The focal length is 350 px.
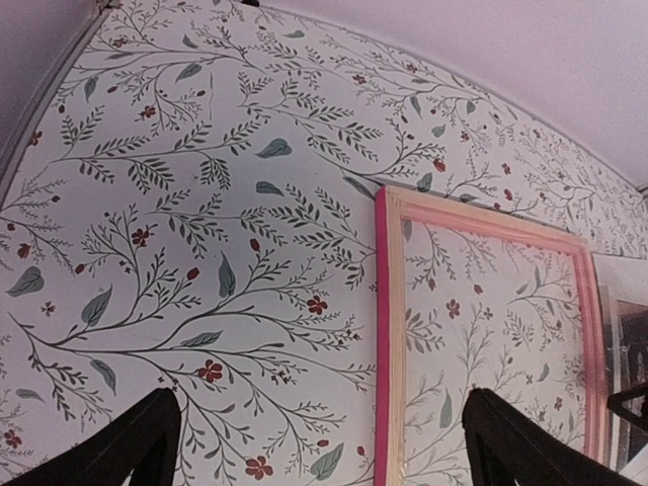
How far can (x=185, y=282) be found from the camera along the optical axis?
22.6cm

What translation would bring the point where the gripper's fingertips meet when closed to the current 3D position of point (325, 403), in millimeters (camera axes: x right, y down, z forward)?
(3, 67, 135)

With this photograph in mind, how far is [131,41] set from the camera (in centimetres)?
27.6

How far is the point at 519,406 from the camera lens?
0.917 feet

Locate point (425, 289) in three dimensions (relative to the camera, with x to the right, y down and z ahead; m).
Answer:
(0.091, 0.044, 0.287)

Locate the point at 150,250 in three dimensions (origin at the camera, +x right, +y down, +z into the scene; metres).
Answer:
(-0.121, 0.009, 0.224)

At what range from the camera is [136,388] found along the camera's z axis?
0.627ft

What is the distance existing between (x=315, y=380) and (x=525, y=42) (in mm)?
489

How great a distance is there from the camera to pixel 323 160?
296 millimetres

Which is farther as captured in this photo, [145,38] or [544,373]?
[544,373]

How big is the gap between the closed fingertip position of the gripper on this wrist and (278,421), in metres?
0.14

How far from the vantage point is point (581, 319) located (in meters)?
0.35

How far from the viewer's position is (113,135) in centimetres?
24.1

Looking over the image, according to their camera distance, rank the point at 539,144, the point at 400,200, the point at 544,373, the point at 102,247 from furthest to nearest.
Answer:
the point at 539,144 → the point at 544,373 → the point at 400,200 → the point at 102,247

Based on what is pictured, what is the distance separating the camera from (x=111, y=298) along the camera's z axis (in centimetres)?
20.4

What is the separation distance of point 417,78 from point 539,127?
24.7cm

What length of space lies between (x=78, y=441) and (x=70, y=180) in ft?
0.63

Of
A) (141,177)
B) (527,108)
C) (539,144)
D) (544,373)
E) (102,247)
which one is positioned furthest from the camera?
(527,108)

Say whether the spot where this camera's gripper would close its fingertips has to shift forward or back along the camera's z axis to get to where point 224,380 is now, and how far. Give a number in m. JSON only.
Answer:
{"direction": "forward", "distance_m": 0.119}

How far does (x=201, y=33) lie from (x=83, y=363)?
0.33 meters

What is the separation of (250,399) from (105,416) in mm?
102

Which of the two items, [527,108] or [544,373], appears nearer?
[544,373]

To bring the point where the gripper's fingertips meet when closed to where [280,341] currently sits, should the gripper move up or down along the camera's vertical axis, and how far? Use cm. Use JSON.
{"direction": "down", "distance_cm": 2.1}

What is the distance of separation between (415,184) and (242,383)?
0.23 metres

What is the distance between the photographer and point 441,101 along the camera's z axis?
38.6 centimetres

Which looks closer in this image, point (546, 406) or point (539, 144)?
point (546, 406)

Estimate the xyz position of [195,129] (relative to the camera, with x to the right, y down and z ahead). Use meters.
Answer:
(-0.105, -0.091, 0.267)
